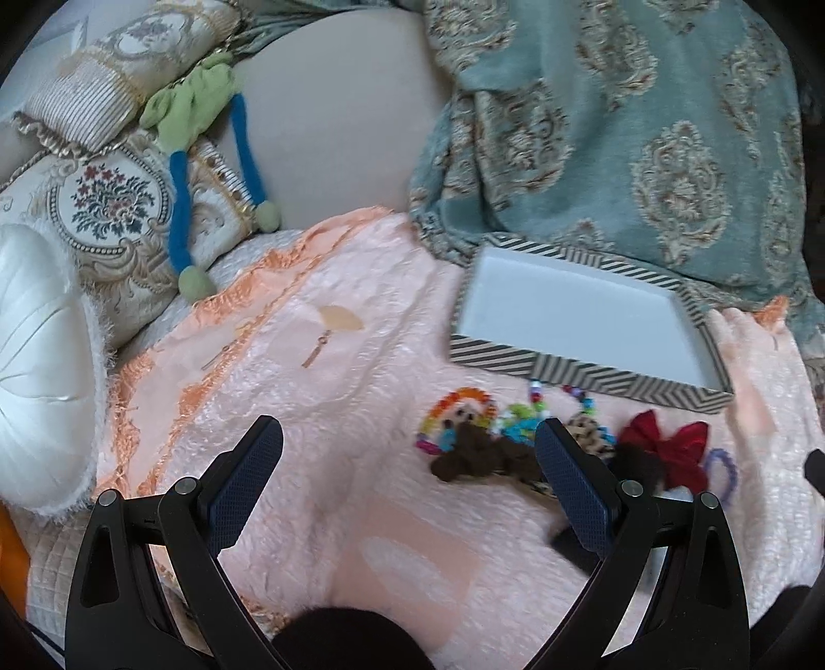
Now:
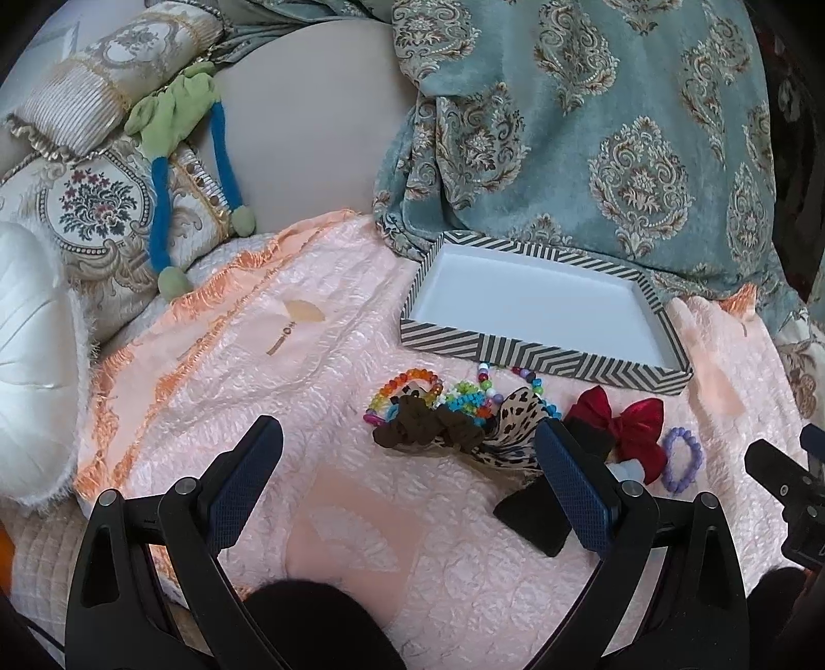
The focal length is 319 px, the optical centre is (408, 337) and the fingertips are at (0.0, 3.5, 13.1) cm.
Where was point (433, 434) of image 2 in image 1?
[495, 465]
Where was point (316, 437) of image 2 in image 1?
[365, 465]
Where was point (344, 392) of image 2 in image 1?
[392, 414]
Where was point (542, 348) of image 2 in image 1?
[596, 368]
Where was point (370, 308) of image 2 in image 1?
[414, 318]
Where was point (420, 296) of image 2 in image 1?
[468, 307]
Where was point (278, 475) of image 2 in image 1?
[323, 506]
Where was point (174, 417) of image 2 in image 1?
[202, 436]
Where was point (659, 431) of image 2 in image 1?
[702, 454]
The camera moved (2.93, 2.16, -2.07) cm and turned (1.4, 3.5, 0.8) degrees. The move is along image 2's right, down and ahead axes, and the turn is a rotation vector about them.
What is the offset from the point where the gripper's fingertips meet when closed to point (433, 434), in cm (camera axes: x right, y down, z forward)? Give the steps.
Same point in image 1: (495, 465)
Lens distortion: too large to triangulate
Depth ≈ 21.1 cm
Right of the camera ≈ 1.7 cm
Down from the camera ≈ 6.6 cm
Offset = (right, down, depth) - fingertips = (1.7, 6.6, 21.1) - (0.0, 3.5, 13.1) = (1.7, 3.1, 8.0) cm
If I closed now, would that point be between the fingertips? no
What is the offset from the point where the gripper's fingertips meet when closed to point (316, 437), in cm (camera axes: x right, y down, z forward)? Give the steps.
Same point in image 1: (365, 465)
Lens distortion: small
Corrected for the turn = (365, 465) rotated by (-1.4, -3.5, -0.8) degrees = (346, 476)
Shift in y = 476 - 437 = 39 px
Pixels from centre = 476 - 337 = 139 px
Depth = (focal length * move down - pixels from centre * move ahead) / shift = (319 * 2.16 - 139 * (-2.07)) / 39 = (689.04 - (-287.73)) / 39 = 976.77 / 39 = 25.0 cm
Right of the camera ≈ -7.7 cm
Down from the camera ≈ 8.4 cm
Offset = (right, down, depth) - fingertips = (-7.7, 8.4, 25.0) - (0.0, 3.5, 13.1) = (-7.7, 4.9, 11.9) cm
If I closed now, would that point be between the fingertips? no
